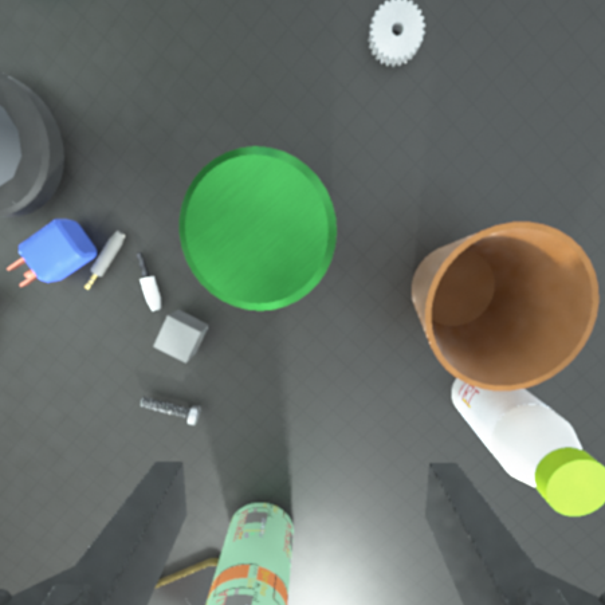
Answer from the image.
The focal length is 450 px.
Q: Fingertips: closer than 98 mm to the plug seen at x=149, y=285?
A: no
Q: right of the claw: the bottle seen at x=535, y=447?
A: yes
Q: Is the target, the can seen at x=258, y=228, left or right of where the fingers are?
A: left
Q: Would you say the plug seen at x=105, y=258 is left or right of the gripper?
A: left
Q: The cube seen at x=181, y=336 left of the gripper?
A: yes
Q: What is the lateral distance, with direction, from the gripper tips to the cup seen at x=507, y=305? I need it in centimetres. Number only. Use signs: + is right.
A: +13.3
